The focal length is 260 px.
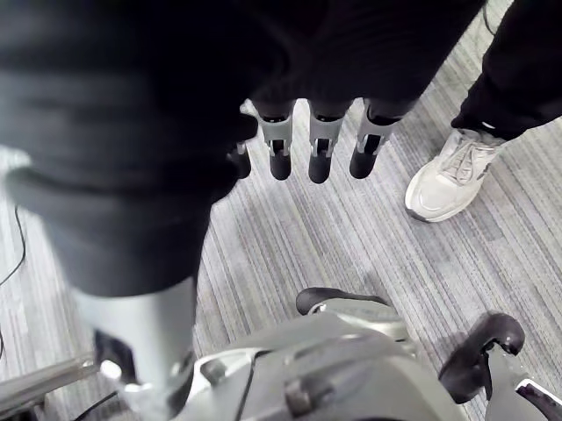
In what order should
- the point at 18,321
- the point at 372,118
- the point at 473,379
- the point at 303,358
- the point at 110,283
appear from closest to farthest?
the point at 110,283
the point at 372,118
the point at 303,358
the point at 473,379
the point at 18,321

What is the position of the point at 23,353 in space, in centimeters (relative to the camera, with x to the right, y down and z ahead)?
(-67.8, 36.0, 70.3)

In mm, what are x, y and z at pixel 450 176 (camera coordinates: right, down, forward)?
(317, -79, 478)

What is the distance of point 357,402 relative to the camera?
0.507 feet

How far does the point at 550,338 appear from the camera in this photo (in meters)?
0.466

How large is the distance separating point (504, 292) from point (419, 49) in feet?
1.982

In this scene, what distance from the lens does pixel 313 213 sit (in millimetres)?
595

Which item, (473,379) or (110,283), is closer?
(110,283)

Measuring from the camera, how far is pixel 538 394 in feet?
0.958

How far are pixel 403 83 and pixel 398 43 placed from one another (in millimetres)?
18

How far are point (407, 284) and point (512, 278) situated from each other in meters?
0.185

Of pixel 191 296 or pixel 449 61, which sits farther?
pixel 449 61

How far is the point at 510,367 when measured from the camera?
1.173ft

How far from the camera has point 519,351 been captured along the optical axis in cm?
46.6

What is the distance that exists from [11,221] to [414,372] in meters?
1.070

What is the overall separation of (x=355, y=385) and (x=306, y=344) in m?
0.051

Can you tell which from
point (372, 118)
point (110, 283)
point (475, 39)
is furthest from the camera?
point (475, 39)

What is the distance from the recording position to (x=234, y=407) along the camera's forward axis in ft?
0.593

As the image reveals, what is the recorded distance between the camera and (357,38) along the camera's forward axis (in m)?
0.063

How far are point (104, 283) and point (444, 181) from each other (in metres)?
0.559

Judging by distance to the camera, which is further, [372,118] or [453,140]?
[453,140]

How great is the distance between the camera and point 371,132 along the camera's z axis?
0.476 feet

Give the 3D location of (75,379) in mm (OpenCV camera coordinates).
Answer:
(-473, 379, 624)
